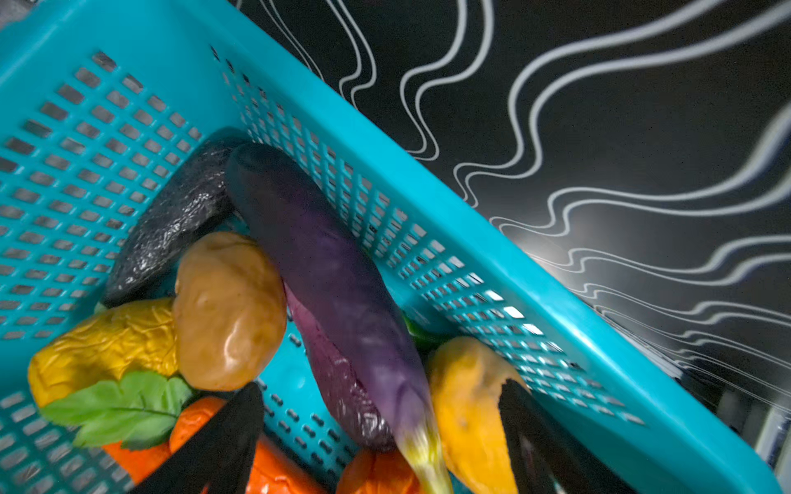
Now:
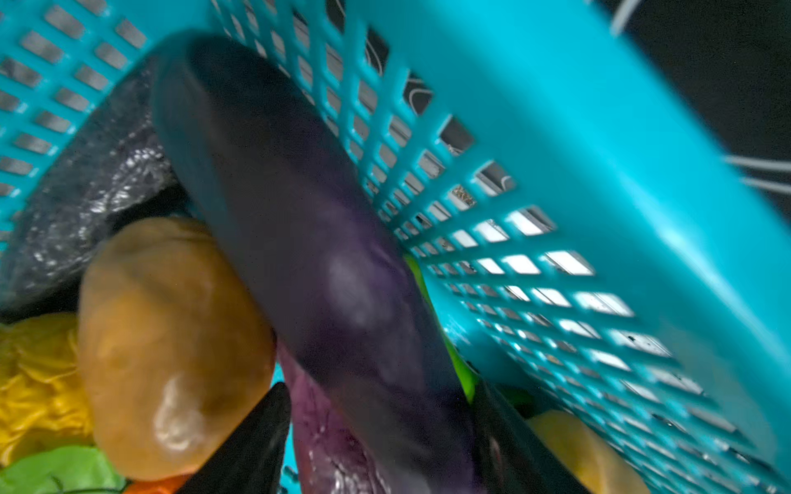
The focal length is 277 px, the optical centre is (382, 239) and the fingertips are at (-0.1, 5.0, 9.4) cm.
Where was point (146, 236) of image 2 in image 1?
[221, 241]
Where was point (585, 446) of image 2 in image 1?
[472, 346]
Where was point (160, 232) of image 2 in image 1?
[229, 239]
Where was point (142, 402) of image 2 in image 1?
[220, 331]
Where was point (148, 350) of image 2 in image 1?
[228, 300]
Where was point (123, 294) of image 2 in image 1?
[216, 270]
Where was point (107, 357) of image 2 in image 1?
[202, 304]
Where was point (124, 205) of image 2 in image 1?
[189, 227]
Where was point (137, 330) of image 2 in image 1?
[223, 289]
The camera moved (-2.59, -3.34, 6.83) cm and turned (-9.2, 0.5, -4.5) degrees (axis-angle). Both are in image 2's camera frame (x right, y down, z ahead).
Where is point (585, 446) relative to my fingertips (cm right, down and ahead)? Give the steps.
In image 1: (472, 346)
Lens distortion: small
Without the rotation = (472, 346) rotated by (9.2, -0.5, 4.5) degrees = (459, 303)
Shift in y = 303 - 446 = -143 px
Pixels from centre = 303 - 239 = 64 px
Depth = (focal length × move down - pixels from centre × move ahead) / shift = (277 × (-3.34) - 64 × 6.83) / (-143) = (-925.18 - 437.12) / (-143) = -1362.3 / (-143) = 9.5 cm
Right of the camera ≈ 7.0 cm
Down from the camera ≈ 6.7 cm
Offset = (right, down, depth) - fingertips = (7.0, 6.7, 9.5) - (-0.1, 5.0, 9.4) = (7.1, 1.7, 0.1) cm
Is that point where the fingertips would close? no
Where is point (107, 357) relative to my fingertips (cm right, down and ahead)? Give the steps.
In image 1: (202, 304)
Lens distortion: small
Without the rotation = (202, 304) rotated by (9.2, -0.5, 4.5) degrees = (199, 245)
Shift in y = 245 - 357 = -112 px
Pixels from centre = 245 - 239 = 6 px
Depth = (focal length × move down - pixels from centre × move ahead) / shift = (277 × (-3.34) - 6 × 6.83) / (-112) = (-925.18 - 40.98) / (-112) = -966.16 / (-112) = 8.6 cm
Right of the camera ≈ -8.6 cm
Down from the camera ≈ 3.5 cm
Offset = (right, down, depth) - fingertips = (-8.6, 3.5, 8.6) - (-0.1, 5.0, 9.4) = (-8.5, -1.5, -0.8) cm
Is that point where the fingertips would close? no
